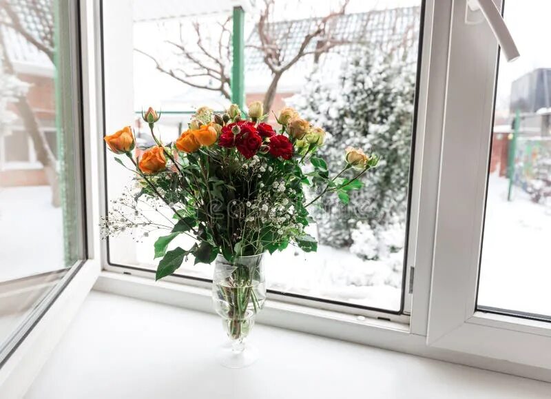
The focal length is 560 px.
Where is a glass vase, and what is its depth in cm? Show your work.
Location: (238, 305)
Endpoints: (235, 367), (240, 257)
Size in the image = √((240 - 235)² + (367 - 257)²) = 110 px
True size ≈ 23.3 cm
Depth = focal length × true size / size in the image = 560 × 23.3 / 110 = 118.6 cm
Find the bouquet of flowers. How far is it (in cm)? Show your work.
Location: (234, 195)
Endpoints: (102, 222), (375, 166)
Size in the image = √((375 - 102)² + (222 - 166)²) = 279 px
True size ≈ 55.3 cm
Depth = focal length × true size / size in the image = 560 × 55.3 / 279 = 111.0 cm
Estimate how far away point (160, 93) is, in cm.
169.2
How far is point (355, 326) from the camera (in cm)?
130.2
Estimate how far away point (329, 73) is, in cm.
175.2
